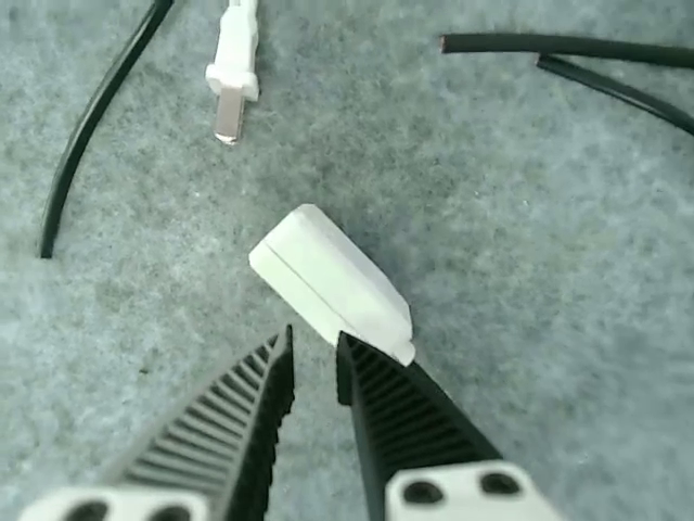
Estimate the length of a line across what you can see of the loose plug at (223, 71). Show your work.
Actual span ≈ 1.2 cm
Opposite edges: (205, 72), (255, 71)
Span in the image = sqrt((255 - 205)^2 + (72 - 71)^2) = 50 px
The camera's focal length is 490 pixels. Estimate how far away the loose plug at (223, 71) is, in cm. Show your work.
Depth = focal length * actual span / span in the image = 490 * 1.2 / 50 = 11.8 cm
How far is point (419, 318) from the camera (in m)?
0.141
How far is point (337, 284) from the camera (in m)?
0.120
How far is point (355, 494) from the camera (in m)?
0.145
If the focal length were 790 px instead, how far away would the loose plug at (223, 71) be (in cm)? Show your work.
Depth = focal length * actual span / span in the image = 790 * 1.2 / 50 = 19.0 cm
